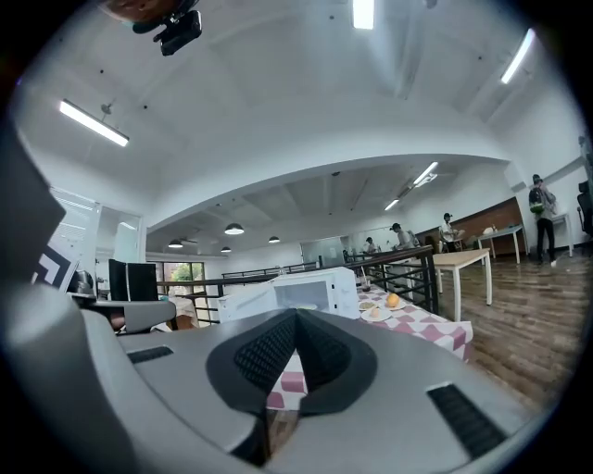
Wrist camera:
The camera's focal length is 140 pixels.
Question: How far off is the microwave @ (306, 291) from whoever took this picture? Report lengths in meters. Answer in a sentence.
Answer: It's 0.90 metres away.

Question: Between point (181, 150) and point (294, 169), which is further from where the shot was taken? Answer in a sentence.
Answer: Point (181, 150) is the farther one.

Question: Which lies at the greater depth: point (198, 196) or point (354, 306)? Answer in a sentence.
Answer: Point (198, 196) is the more distant one.

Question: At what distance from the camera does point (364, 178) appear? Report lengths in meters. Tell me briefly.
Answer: 3.92 metres from the camera.

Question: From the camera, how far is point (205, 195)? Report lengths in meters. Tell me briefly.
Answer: Roughly 1.83 metres from the viewpoint.

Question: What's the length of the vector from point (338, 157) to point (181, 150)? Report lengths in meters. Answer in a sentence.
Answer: It comes to 3.12 metres.

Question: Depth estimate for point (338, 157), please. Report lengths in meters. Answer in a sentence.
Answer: It's about 1.50 metres away.

